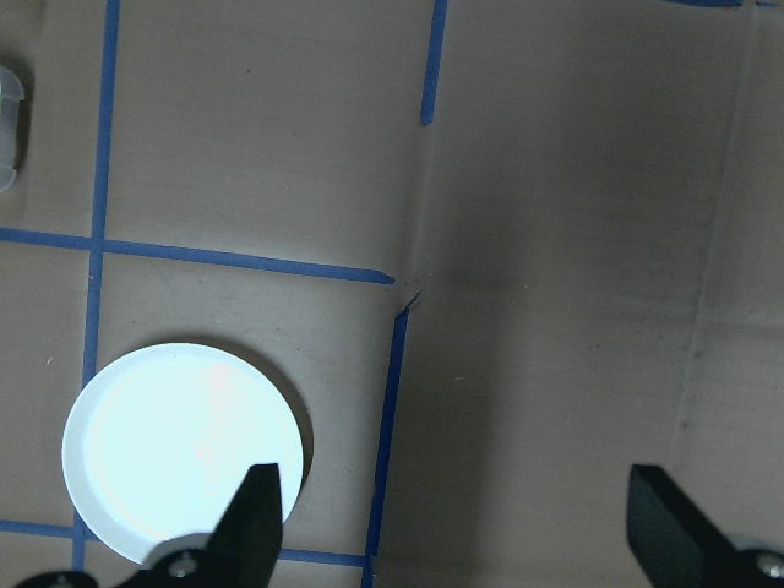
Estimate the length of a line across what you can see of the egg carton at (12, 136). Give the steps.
Actual size ≈ 8.3 cm
Edge pixels: (12, 71), (12, 185)
Apparent size = 185 − 71 = 114 px
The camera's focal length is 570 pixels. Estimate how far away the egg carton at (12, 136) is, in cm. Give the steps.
Depth = focal length × actual size / apparent size = 570 × 8.3 / 114 = 41.5 cm
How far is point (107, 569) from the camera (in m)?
0.463
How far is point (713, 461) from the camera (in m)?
0.462
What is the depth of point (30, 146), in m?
0.423
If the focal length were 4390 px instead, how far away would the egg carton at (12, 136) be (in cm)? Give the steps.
Depth = focal length × actual size / apparent size = 4390 × 8.3 / 114 = 319.6 cm
